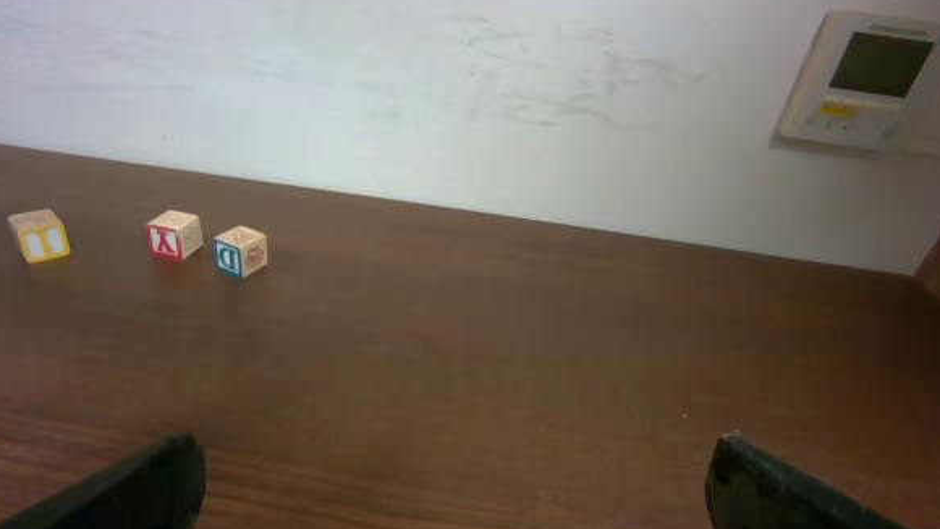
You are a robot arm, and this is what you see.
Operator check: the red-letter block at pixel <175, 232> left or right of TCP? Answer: Left.
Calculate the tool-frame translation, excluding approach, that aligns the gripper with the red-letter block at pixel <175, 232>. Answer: 23.6cm to the left; 8.3cm down.
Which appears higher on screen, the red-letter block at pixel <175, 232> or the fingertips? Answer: The red-letter block at pixel <175, 232>.
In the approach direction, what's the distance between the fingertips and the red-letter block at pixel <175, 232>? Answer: 33.8cm.
